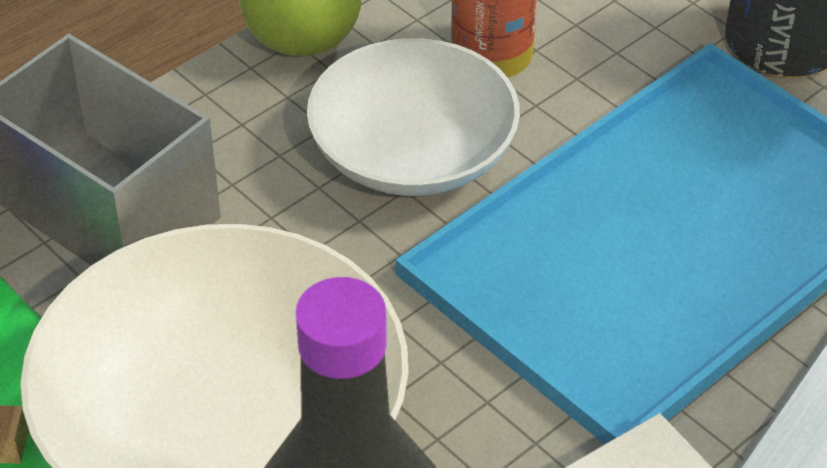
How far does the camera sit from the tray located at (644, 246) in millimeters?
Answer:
Close to 1021 millimeters.
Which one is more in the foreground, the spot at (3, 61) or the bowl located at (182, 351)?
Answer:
The bowl located at (182, 351) is the nearer one.
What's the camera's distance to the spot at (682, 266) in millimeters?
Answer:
Estimated at 1011 millimeters.
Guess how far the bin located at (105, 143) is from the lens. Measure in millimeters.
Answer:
1072 millimeters, roughly.
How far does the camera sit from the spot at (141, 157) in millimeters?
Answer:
The depth is 1053 millimeters.
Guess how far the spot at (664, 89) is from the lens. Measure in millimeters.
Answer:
Estimated at 1105 millimeters.
